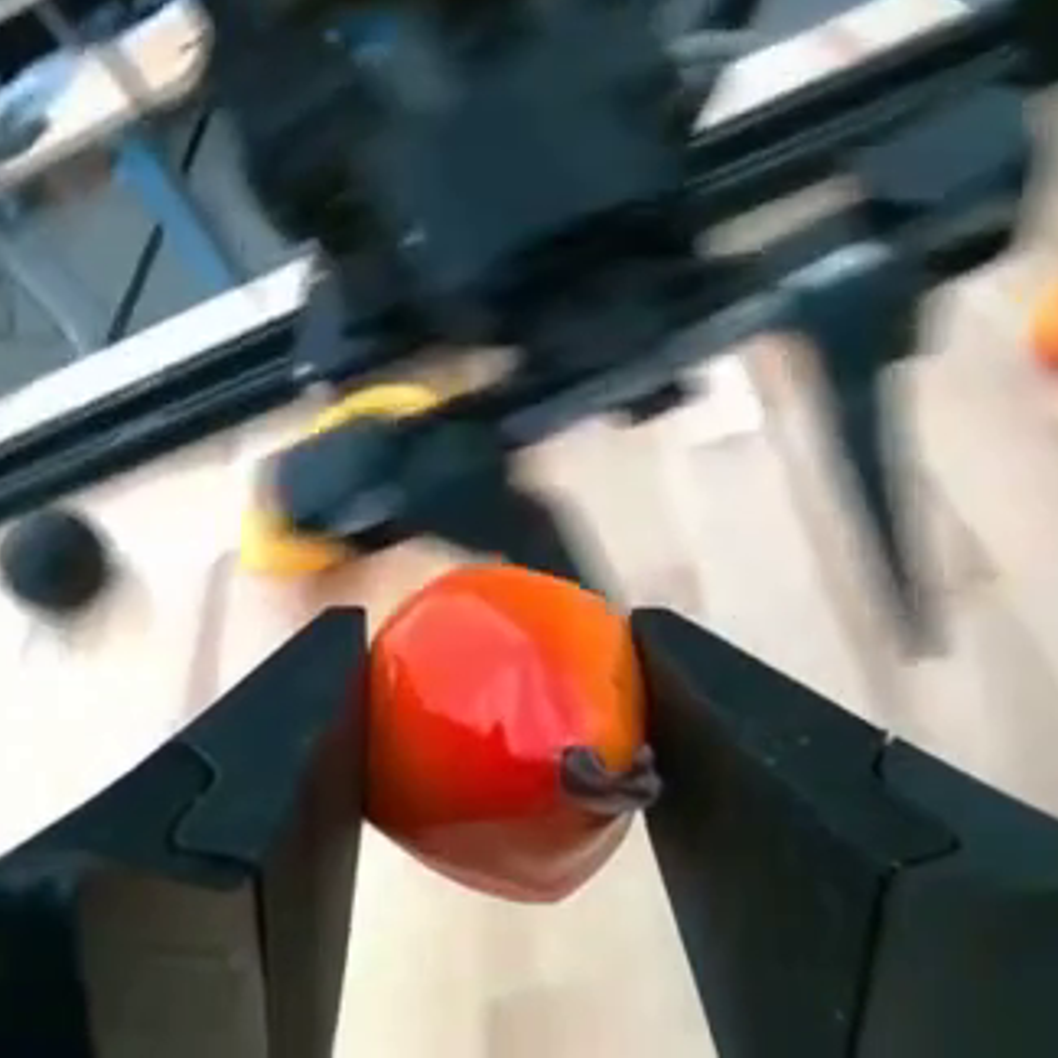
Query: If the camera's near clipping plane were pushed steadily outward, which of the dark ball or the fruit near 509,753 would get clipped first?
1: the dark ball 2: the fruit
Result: 2
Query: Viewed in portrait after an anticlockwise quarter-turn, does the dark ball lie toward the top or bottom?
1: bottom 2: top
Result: 1
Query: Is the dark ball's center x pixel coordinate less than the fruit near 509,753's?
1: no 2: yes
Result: 2
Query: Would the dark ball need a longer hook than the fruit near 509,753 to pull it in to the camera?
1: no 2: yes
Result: 2
